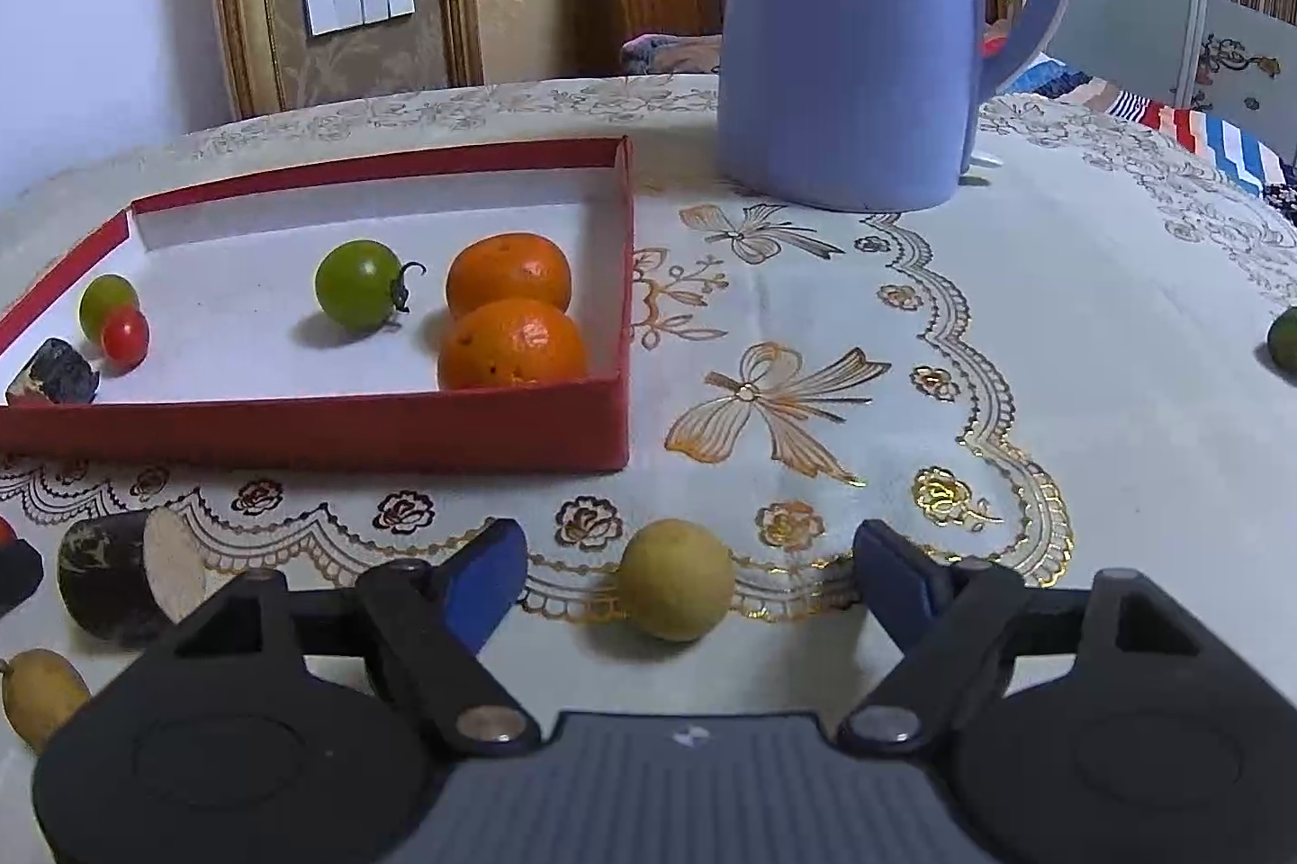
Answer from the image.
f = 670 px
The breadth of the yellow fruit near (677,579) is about 2.6 centimetres.
